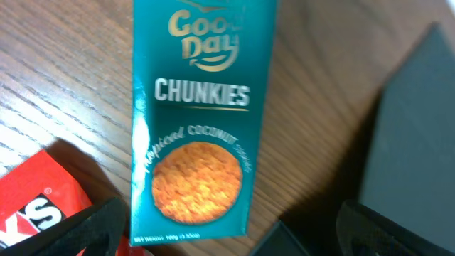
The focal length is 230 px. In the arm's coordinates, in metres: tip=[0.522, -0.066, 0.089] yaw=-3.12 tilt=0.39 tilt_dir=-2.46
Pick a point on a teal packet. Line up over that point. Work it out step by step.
Teal packet: at (204, 38)
Spot straight below the gripper: (202, 165)
Error right in the image ≈ 0.003 m
Error up in the image ≈ 0.074 m
Image right, in the arm's axes = (cos(yaw), sin(yaw)) = (cos(-3.12), sin(-3.12)) = (-1.000, -0.022)
Image up, in the arm's axes = (-sin(yaw), cos(yaw)) = (0.022, -1.000)
Move = error right · image right + error up · image up = 0.003 · (-1.000, -0.022) + 0.074 · (0.022, -1.000) = (-0.001, -0.074) m
Target = tip + move = (0.522, -0.066) + (-0.001, -0.074) = (0.521, -0.140) m
Length of the move = √((-0.001)² + (-0.074)²) = 0.074 m
Lined up before moving (within 0.02 m)? 0.074 ≥ 0.02, so no
